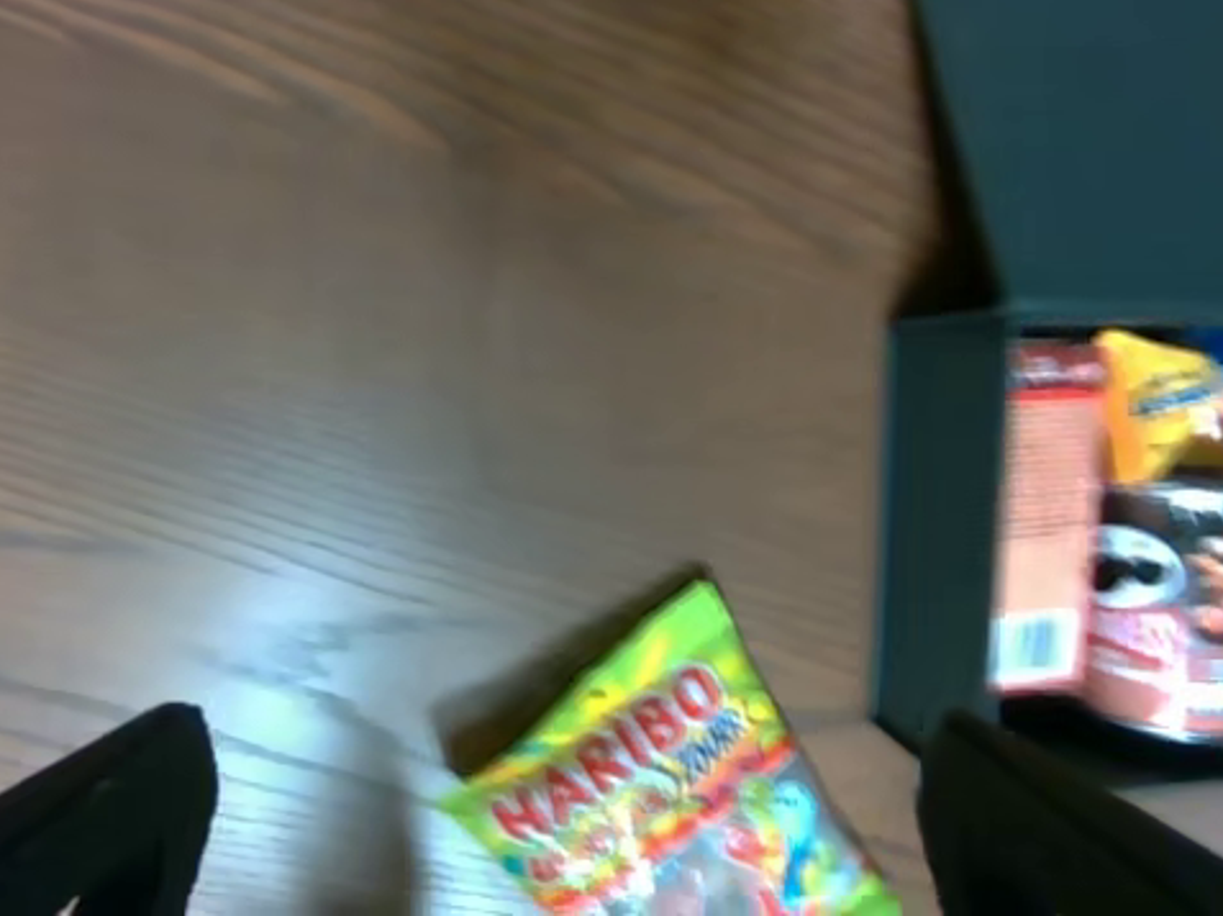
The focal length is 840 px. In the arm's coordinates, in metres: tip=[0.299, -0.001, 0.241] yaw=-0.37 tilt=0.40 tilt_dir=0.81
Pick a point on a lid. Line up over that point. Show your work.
Lid: at (1160, 116)
Spot straight below the gripper: (456, 484)
Offset right in the image ≈ 0.284 m
Offset up in the image ≈ 0.154 m
Image right, in the arm's axes = (cos(yaw), sin(yaw)) = (cos(-0.37), sin(-0.37)) = (0.932, -0.362)
Image up, in the arm's axes = (-sin(yaw), cos(yaw)) = (0.362, 0.932)
Move = offset right * image right + offset up * image up = 0.284 * (0.932, -0.362) + 0.154 * (0.362, 0.932) = (0.320, 0.041) m
Target = tip + move = (0.299, -0.001) + (0.320, 0.041) = (0.619, 0.040) m
Distance to move = sqrt(0.320^2 + 0.041^2) = 0.323 m
Already lined up (within 0.02 m)? 0.323 >= 0.02, so no
